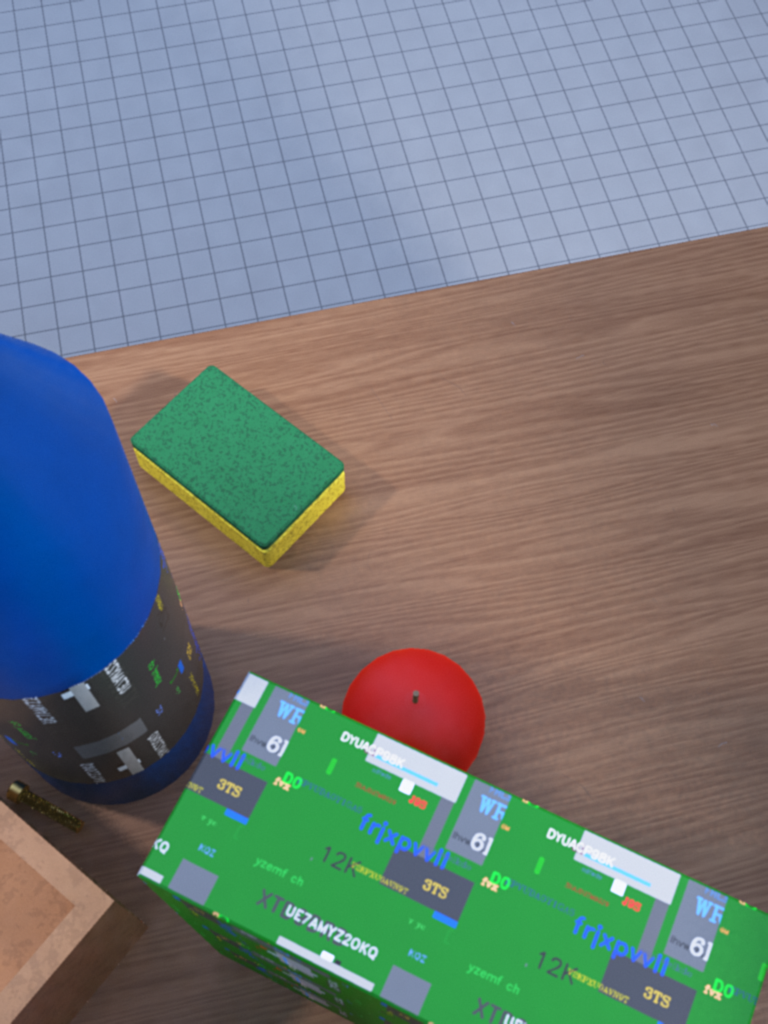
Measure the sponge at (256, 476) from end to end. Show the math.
Actual span ≈ 9.2 cm
Opposite edges: (167, 405), (313, 522)
Apparent span = √((313 − 167)² + (522 − 405)²) = 187 px
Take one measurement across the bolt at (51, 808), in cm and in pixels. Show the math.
Actual span ≈ 3.7 cm
Opposite edges: (9, 787), (83, 825)
Apparent span = √((83 − 9)² + (825 − 787)²) = 83 px
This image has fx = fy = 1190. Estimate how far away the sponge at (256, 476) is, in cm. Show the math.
Depth = focal length × actual span ÷ apparent span = 1190 × 9.2 ÷ 187 = 58.5 cm
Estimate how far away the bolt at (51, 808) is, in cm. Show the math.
Depth = focal length × actual span ÷ apparent span = 1190 × 3.7 ÷ 83 = 53.0 cm
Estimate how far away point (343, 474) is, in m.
0.575
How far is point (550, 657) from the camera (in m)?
0.555
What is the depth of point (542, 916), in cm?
31.6
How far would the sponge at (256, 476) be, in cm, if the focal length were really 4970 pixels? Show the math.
Depth = focal length × actual span ÷ apparent span = 4970 × 9.2 ÷ 187 = 244.5 cm
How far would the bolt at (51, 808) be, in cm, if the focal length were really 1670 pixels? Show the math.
Depth = focal length × actual span ÷ apparent span = 1670 × 3.7 ÷ 83 = 74.4 cm
